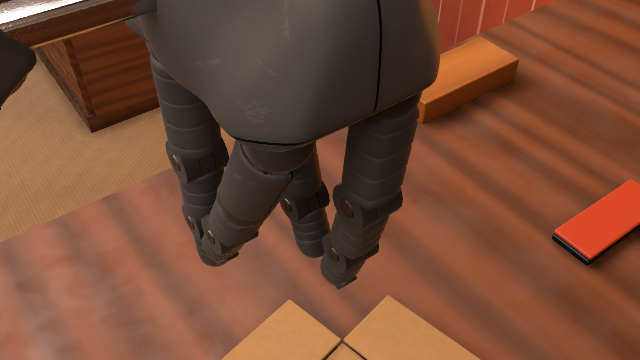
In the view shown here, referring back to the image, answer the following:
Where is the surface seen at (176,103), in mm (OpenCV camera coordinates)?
(-47, -25, 200)

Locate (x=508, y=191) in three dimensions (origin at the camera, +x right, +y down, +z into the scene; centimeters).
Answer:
(16.1, 1.0, 52.1)

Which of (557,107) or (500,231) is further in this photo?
(557,107)

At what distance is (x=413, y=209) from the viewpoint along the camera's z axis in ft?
1.663

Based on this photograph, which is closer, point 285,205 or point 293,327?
point 285,205

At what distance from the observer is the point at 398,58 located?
0.469ft

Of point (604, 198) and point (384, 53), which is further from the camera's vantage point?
point (604, 198)

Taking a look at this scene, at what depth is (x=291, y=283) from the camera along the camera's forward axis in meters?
0.454

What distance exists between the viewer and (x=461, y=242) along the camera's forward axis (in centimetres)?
48.1

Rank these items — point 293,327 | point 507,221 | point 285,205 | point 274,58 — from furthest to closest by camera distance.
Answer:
point 507,221, point 293,327, point 285,205, point 274,58

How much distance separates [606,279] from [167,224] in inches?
13.47

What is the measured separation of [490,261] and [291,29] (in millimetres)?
376

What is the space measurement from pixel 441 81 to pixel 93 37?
1.424 m

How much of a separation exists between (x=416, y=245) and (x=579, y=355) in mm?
138

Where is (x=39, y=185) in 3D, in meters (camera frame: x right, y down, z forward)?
(-0.812, 0.016, 1.767)

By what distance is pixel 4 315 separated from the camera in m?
0.436

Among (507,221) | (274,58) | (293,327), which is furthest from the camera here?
(507,221)

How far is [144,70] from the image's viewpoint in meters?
1.913

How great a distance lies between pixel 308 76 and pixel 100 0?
1.97 inches

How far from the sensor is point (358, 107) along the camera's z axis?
0.475ft

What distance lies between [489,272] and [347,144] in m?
0.307

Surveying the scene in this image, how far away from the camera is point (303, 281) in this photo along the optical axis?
1.493 ft

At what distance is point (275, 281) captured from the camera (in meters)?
0.455
